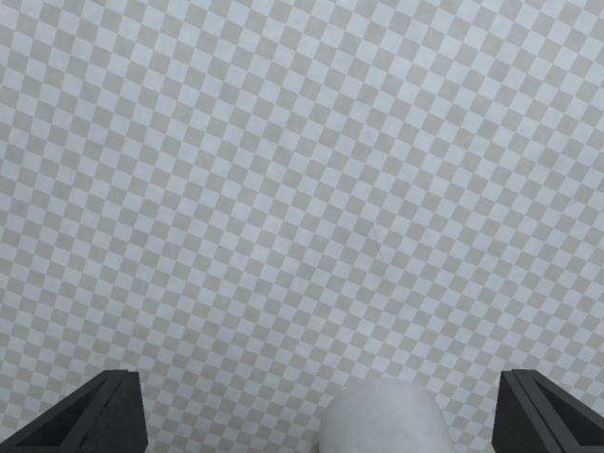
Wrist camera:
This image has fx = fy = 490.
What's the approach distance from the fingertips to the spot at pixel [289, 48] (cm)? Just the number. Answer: 17.9
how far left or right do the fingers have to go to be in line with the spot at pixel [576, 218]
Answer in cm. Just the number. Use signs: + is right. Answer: 13.7
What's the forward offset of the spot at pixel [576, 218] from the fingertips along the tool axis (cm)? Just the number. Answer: 17.7
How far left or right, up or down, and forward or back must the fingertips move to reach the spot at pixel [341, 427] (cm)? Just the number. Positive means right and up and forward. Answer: 1.2, -12.9, 14.3
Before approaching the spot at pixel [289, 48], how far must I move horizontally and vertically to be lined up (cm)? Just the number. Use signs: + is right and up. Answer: -1.5, 6.5
